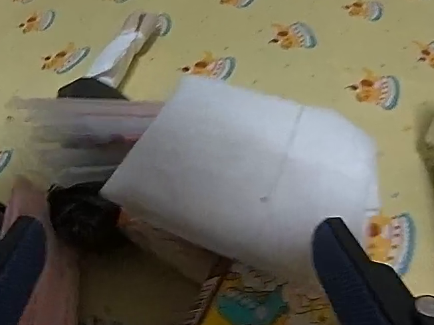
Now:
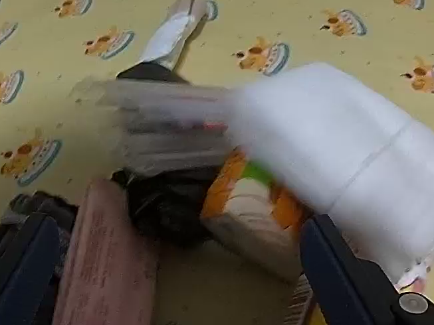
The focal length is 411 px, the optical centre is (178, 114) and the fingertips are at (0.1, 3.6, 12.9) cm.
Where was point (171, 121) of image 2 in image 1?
[91, 136]
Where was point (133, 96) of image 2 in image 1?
[59, 112]
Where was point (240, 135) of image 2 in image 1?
[143, 151]
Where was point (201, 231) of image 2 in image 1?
[119, 237]
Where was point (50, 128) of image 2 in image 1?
[3, 139]
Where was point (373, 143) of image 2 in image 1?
[270, 158]
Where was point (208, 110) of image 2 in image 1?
[128, 125]
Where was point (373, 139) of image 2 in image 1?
[271, 154]
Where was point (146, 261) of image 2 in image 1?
[69, 263]
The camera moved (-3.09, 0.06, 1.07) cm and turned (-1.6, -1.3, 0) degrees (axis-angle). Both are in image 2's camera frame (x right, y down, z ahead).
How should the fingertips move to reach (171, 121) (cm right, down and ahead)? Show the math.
Same point in image 1: (91, 136)
Lens distortion: small
With the camera's turn undone = (91, 136) rotated by (1.6, 1.3, 0) degrees = (101, 124)
Parallax in x = 101 - 171 = -70 px
Pixels from centre = 101 - 178 = -77 px
Depth = (focal length * move right - pixels from centre * move ahead) / parallax = (411 * (-3.09) - (-77) * 1.07) / (-70) = (-1269.99 - (-82.39)) / (-70) = -1187.6 / (-70) = 17.0 cm
Right of the camera = (x - centre x) * depth / focal length = (171 - 178) * 17.0 / 411 = -0.3 cm
Down from the camera = (y - centre y) * depth / focal length = (121 - 114) * 17.0 / 411 = 0.3 cm
Offset = (right, down, depth) - fingertips = (-0.3, 0.3, 17.0) - (0.1, 3.6, 12.9) = (-0.4, -3.3, 4.1) cm
Between the fingers? no
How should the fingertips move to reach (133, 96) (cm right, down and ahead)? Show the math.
Same point in image 1: (59, 112)
Lens distortion: small
With the camera's turn undone = (59, 112) rotated by (1.6, 1.3, 0) degrees = (69, 101)
Parallax in x = 69 - 133 = -64 px
Pixels from centre = 69 - 178 = -109 px
Depth = (focal length * move right - pixels from centre * move ahead) / parallax = (411 * (-3.09) - (-109) * 1.07) / (-64) = (-1269.99 - (-116.63)) / (-64) = -1153.36 / (-64) = 18.0 cm
Right of the camera = (x - centre x) * depth / focal length = (133 - 178) * 18.0 / 411 = -2.0 cm
Down from the camera = (y - centre y) * depth / focal length = (96 - 114) * 18.0 / 411 = -0.8 cm
Offset = (right, down, depth) - fingertips = (-2.0, -0.8, 18.0) - (0.1, 3.6, 12.9) = (-2.1, -4.4, 5.1) cm
Between the fingers? no
